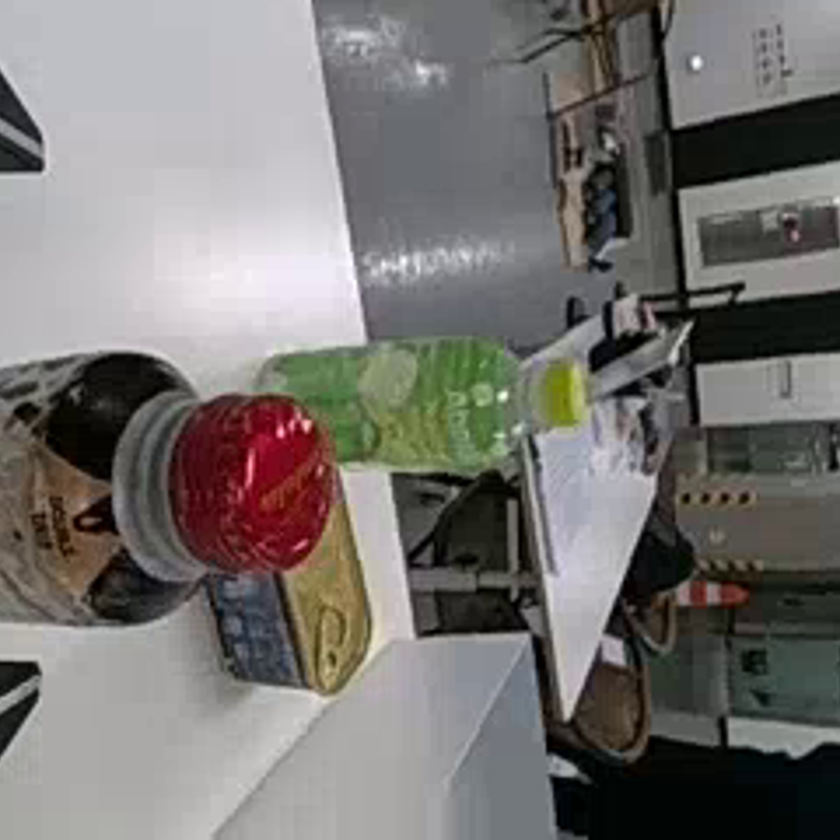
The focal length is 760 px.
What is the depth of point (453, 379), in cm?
32.3
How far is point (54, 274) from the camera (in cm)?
26.6
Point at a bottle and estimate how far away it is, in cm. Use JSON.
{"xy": [40, 495], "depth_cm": 15.0}
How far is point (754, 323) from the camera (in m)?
6.942
